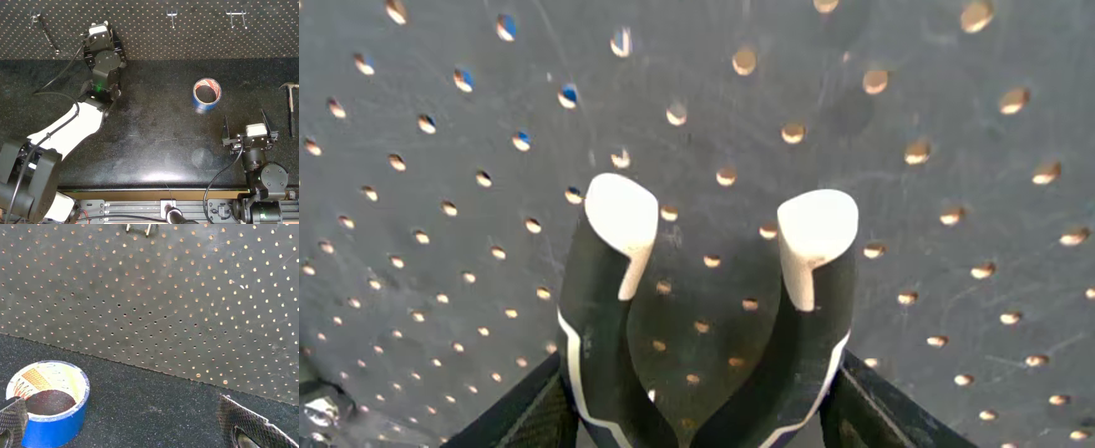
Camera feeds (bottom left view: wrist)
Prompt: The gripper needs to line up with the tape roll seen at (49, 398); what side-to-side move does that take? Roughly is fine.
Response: 10 centimetres to the left

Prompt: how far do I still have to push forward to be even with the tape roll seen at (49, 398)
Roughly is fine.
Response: 13 centimetres

